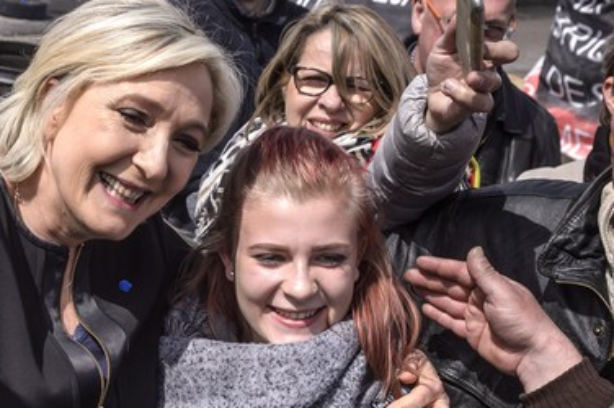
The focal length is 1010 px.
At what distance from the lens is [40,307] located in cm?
188

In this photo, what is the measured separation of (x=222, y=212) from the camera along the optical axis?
86.4 inches

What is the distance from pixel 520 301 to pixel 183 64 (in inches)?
32.0

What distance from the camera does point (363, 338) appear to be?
2097 millimetres

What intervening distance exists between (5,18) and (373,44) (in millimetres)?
9310

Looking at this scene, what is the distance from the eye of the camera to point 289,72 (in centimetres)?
339

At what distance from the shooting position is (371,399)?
206 centimetres

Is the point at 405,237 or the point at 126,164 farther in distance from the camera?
the point at 405,237

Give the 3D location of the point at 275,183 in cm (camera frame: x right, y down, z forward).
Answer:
(-7, -4, 212)

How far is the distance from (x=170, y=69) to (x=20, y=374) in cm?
63

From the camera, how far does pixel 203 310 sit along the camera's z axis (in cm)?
212

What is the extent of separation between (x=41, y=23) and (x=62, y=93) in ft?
33.6

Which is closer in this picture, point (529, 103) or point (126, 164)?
point (126, 164)

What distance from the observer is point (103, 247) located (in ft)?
6.74

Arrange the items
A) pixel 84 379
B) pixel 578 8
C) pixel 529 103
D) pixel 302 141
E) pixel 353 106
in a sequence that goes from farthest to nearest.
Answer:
pixel 578 8 > pixel 529 103 > pixel 353 106 > pixel 302 141 > pixel 84 379

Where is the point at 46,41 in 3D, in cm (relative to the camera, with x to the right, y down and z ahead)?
(-52, -33, 199)

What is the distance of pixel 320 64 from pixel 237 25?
1441 millimetres

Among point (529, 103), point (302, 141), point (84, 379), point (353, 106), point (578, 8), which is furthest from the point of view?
point (578, 8)

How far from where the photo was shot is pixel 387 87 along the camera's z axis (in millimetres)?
3328

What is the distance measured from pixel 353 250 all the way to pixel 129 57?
0.64m

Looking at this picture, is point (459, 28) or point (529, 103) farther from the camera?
point (529, 103)

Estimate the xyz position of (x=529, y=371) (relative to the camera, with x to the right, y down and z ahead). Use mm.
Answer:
(428, 328, 2038)

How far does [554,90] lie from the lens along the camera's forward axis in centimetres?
697
